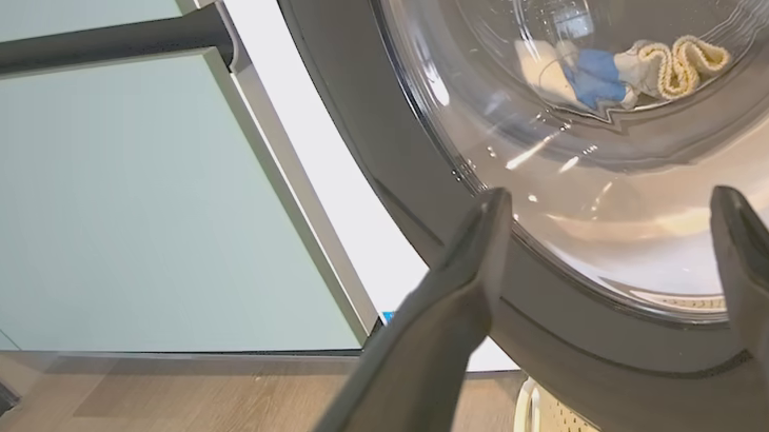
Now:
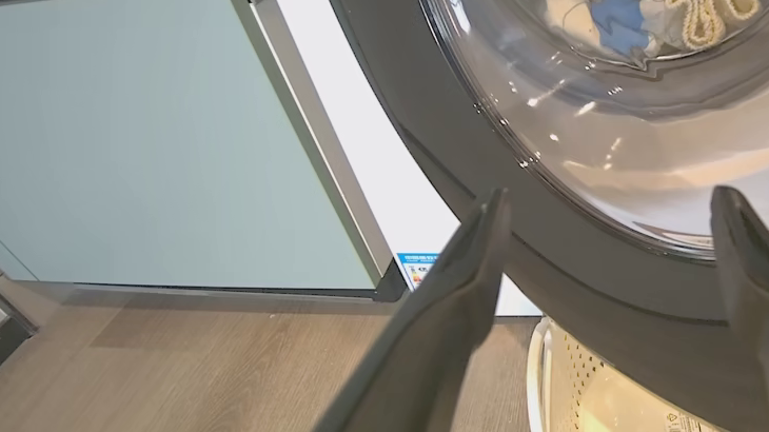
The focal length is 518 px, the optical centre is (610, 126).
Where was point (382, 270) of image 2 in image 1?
[368, 329]
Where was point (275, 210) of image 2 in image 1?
[258, 273]
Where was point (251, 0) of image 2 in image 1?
[231, 70]
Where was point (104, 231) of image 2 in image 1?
[86, 299]
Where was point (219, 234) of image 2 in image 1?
[202, 299]
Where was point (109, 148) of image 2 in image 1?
[90, 217]
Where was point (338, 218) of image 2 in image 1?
[322, 279]
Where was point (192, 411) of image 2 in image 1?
out of view
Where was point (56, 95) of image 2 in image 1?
[38, 167]
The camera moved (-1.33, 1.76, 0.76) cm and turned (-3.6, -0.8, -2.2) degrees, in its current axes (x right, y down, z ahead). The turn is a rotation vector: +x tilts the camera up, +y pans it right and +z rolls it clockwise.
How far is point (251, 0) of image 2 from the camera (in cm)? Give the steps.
In image 1: (231, 70)
Lens distortion: too large to triangulate
Depth ~ 40.1 cm
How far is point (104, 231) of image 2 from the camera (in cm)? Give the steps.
In image 1: (86, 299)
Lens distortion: too large to triangulate
Depth ~ 58.7 cm
